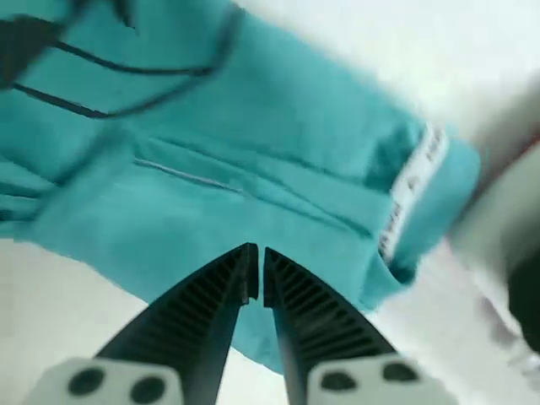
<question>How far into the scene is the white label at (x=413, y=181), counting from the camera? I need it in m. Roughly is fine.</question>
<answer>about 0.15 m</answer>
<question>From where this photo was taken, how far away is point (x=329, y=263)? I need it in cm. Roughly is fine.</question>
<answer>about 15 cm</answer>
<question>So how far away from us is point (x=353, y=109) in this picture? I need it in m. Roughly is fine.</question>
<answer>about 0.15 m</answer>
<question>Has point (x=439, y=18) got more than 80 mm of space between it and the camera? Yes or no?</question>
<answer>yes</answer>
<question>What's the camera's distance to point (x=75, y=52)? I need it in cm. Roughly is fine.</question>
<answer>about 15 cm</answer>
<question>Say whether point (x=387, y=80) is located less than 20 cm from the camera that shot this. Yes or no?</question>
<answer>yes</answer>
